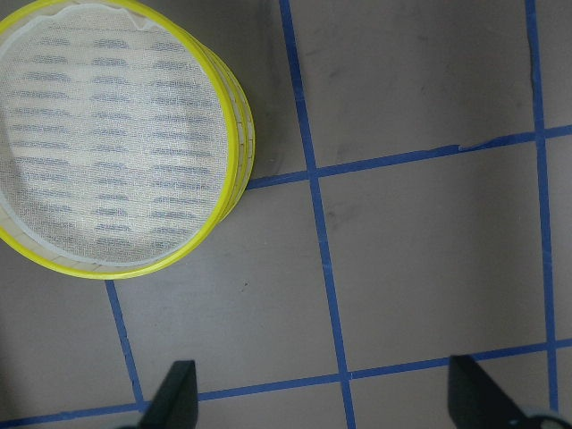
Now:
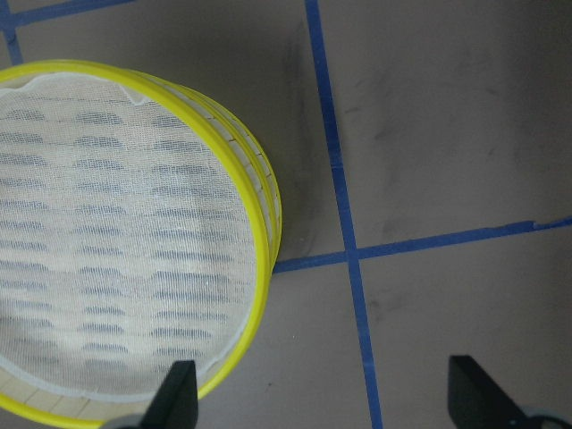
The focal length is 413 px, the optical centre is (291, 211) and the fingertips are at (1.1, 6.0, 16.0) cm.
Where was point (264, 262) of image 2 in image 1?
[234, 155]
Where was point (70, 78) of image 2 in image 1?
[90, 9]
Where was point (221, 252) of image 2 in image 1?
[203, 149]
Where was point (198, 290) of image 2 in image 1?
[186, 180]
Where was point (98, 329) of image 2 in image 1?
[107, 212]
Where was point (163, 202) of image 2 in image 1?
[159, 109]
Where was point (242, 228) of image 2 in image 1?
[219, 129]
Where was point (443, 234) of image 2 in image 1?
[386, 156]
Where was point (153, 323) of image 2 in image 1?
[150, 207]
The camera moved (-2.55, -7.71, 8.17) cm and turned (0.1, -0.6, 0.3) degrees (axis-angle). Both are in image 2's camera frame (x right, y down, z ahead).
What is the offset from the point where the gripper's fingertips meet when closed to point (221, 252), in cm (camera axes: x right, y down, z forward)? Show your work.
In image 1: (203, 149)
Lens distortion: small
Without the rotation = (203, 149) rotated by (-0.1, 0.6, -0.3) degrees = (207, 150)
Shift in y = 150 − 252 = -102 px
Pixels from centre = 150 − 211 = -61 px
Depth = (focal length × move down − pixels from centre × move ahead) / shift = (413 × (-7.71) − (-61) × 8.17) / (-102) = (-3184.23 − (-498.37)) / (-102) = -2685.86 / (-102) = 26.3 cm
Right of the camera = (x − centre x) × depth / focal length = (221 − 291) × 26.3 / 413 = -4.5 cm
Down from the camera = (y − centre y) × depth / focal length = (252 − 211) × 26.3 / 413 = 2.6 cm
From the fingertips = (right, down, depth) − fingertips = (-4.5, 2.6, 26.3) − (1.1, 6.0, 16.0) = (-5.6, -3.4, 10.3) cm
Between the fingers? no
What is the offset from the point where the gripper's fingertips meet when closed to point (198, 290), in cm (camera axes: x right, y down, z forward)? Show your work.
In image 1: (186, 180)
Lens distortion: small
Without the rotation = (186, 180) rotated by (-0.1, 0.6, -0.3) degrees = (190, 181)
Shift in y = 181 − 290 = -109 px
Pixels from centre = 181 − 211 = -30 px
Depth = (focal length × move down − pixels from centre × move ahead) / shift = (413 × (-7.71) − (-30) × 8.17) / (-109) = (-3184.23 − (-245.1)) / (-109) = -2939.13 / (-109) = 27.0 cm
Right of the camera = (x − centre x) × depth / focal length = (198 − 291) × 27.0 / 413 = -6.1 cm
Down from the camera = (y − centre y) × depth / focal length = (290 − 211) × 27.0 / 413 = 5.2 cm
From the fingertips = (right, down, depth) − fingertips = (-6.1, 5.2, 27.0) − (1.1, 6.0, 16.0) = (-7.2, -0.8, 11.0) cm
Between the fingers? no
